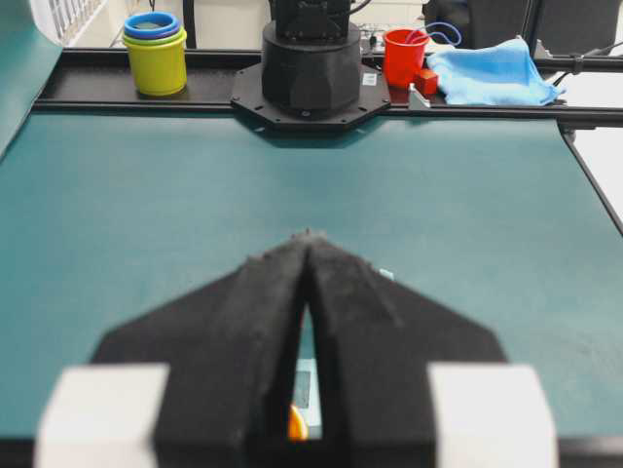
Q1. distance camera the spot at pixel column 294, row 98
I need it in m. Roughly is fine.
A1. Approximately 0.71 meters.

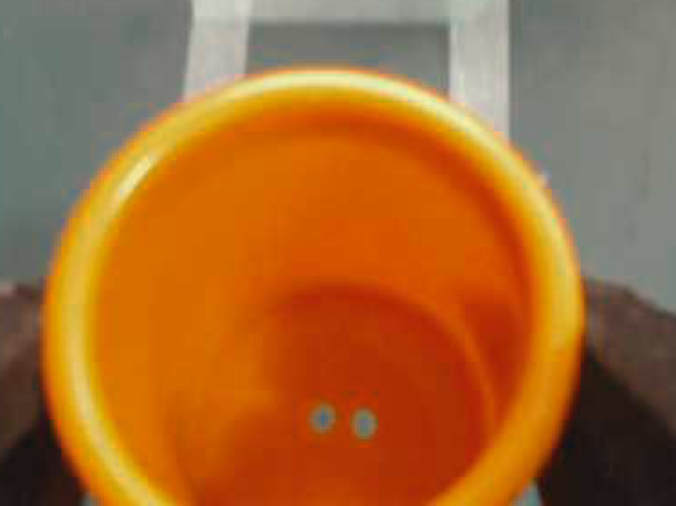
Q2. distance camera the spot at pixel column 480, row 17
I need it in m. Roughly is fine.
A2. Approximately 0.22 meters.

